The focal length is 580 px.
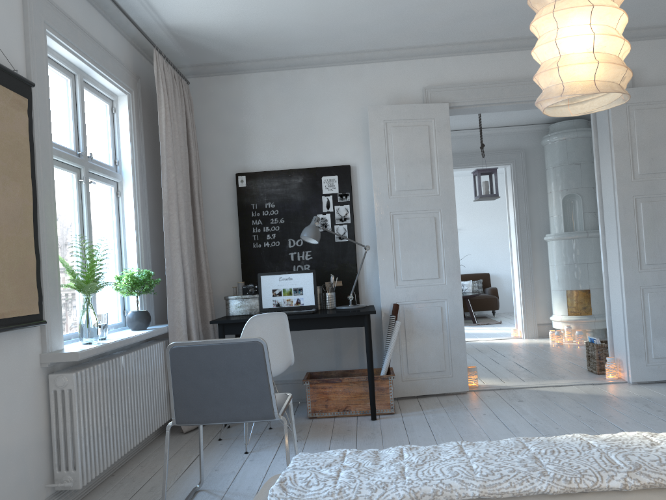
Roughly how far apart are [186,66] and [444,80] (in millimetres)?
2122

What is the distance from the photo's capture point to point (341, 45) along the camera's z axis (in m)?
4.54

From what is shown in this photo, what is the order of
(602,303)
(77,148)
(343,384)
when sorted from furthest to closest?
(602,303), (343,384), (77,148)

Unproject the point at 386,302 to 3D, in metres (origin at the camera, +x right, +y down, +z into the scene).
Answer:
(0.42, 0.33, 4.57)

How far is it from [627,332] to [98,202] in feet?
13.2

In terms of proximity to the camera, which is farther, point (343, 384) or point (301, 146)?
point (301, 146)

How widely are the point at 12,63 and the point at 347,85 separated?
2736 millimetres

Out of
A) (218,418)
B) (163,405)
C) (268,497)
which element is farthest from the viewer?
(163,405)

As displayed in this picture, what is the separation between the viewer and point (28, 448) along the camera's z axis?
2.55m

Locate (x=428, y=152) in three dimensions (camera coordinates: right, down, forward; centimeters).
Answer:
(77, -87, 464)

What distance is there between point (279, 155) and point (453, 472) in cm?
389

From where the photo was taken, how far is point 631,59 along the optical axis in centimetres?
468

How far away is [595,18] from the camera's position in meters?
2.00

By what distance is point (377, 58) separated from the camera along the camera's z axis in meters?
4.74

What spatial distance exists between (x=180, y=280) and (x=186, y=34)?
5.82 feet

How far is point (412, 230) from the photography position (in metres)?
4.61

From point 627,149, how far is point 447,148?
1419mm

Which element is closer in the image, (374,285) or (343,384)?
(343,384)

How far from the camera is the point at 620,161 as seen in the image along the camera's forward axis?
4.58m

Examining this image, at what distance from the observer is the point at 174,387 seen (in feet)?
7.95

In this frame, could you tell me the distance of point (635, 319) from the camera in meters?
4.56

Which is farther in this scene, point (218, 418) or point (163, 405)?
point (163, 405)

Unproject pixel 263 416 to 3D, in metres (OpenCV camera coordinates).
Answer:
(-0.30, 0.66, 2.44)
